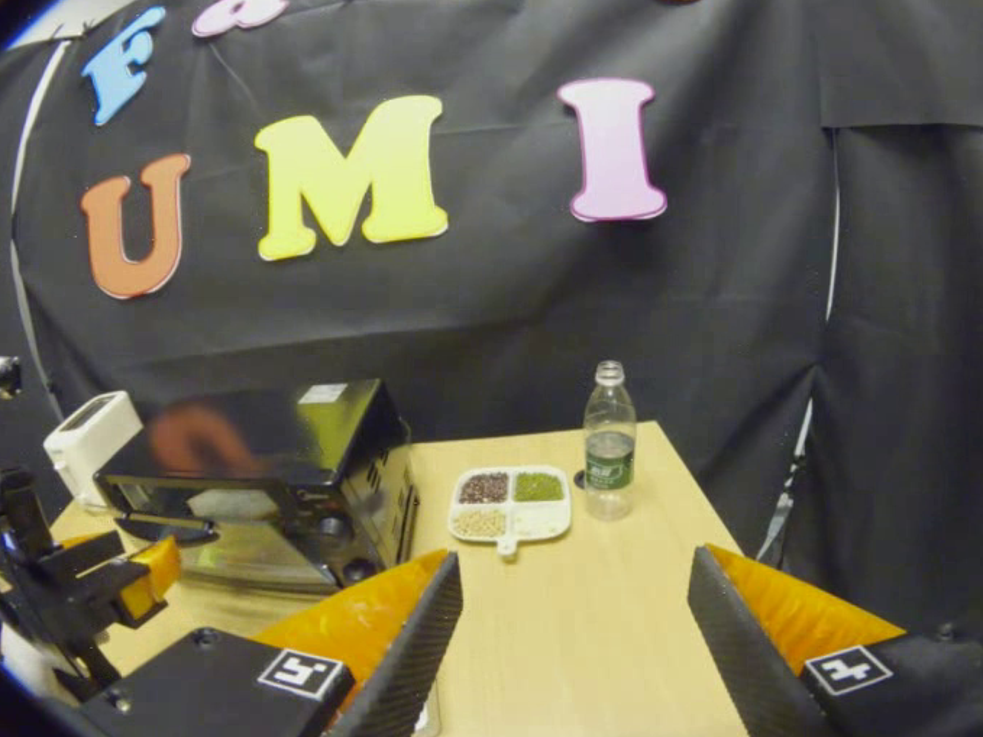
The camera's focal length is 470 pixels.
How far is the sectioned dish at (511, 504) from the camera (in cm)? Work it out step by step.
Actual size ≈ 15.8 cm
Edge pixels: (450, 510), (571, 510)
Size in pixels = 571 - 450 = 121 px
Depth = focal length · actual size / size in pixels = 470 · 15.8 / 121 = 61.4 cm
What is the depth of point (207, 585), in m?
0.411
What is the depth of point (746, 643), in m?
0.084
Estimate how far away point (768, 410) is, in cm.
92.6
